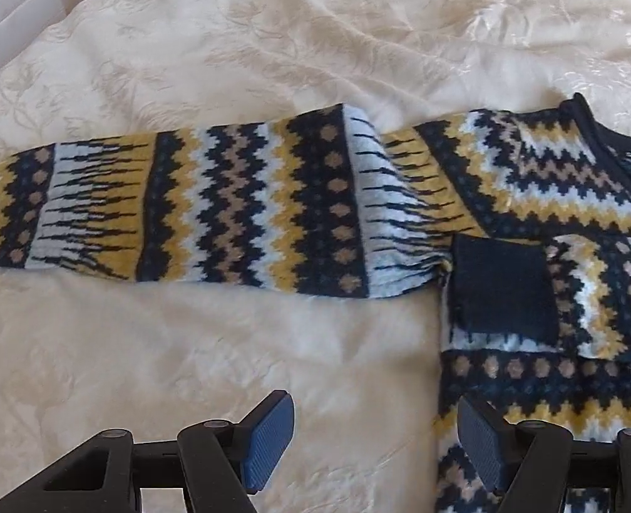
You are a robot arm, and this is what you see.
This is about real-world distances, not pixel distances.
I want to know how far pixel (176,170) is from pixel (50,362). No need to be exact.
16 cm.

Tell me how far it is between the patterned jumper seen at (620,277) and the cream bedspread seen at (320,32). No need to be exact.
36 cm.

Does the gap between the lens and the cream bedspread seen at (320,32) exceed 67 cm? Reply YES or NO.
NO.

